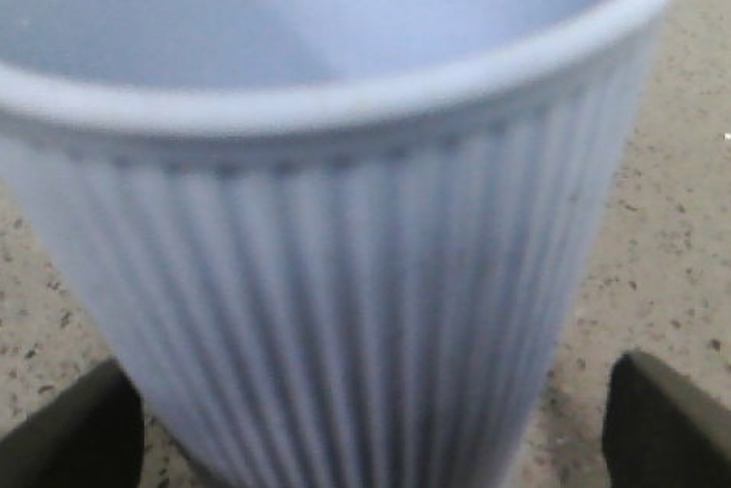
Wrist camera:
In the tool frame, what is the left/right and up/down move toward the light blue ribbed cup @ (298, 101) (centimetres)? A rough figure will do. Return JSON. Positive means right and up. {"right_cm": -1, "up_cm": 6}
